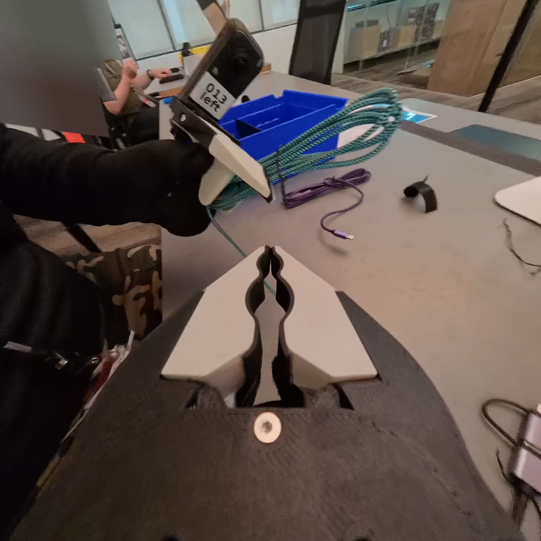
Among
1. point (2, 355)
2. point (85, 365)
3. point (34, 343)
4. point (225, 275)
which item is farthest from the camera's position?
point (85, 365)

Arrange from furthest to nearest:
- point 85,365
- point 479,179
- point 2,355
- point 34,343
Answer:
point 479,179, point 85,365, point 34,343, point 2,355

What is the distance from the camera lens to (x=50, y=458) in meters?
0.20

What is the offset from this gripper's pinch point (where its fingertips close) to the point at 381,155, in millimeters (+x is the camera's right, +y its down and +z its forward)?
(226, -220, 313)

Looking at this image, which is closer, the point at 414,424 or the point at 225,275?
the point at 414,424

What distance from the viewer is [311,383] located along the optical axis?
69mm

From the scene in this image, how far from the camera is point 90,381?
24.4 centimetres

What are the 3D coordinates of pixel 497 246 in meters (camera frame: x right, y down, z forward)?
(0.270, -0.028, 0.269)

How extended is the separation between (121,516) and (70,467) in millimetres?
18

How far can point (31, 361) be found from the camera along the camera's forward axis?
176 mm

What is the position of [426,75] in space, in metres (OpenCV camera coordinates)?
(2.030, -2.539, 2.950)

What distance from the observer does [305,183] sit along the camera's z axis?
436 mm

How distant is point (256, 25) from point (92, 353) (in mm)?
5531

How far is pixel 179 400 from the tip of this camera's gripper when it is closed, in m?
0.11

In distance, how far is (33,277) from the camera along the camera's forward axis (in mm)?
206

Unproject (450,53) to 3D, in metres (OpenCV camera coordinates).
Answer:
(1.947, -2.353, 2.460)

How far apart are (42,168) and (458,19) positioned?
12.553 ft

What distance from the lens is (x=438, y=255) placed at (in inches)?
10.80

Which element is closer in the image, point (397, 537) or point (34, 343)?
point (397, 537)

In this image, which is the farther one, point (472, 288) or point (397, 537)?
point (472, 288)

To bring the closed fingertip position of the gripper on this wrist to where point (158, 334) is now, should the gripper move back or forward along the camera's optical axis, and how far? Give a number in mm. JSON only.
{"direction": "back", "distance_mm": 77}

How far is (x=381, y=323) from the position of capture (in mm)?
228

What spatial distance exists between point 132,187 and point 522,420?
39.6 centimetres

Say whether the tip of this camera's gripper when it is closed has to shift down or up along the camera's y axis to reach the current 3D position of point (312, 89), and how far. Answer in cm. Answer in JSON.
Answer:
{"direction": "up", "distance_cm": 76.8}

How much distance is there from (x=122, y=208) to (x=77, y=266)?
175 mm

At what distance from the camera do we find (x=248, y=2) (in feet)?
11.87

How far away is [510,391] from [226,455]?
0.24 metres
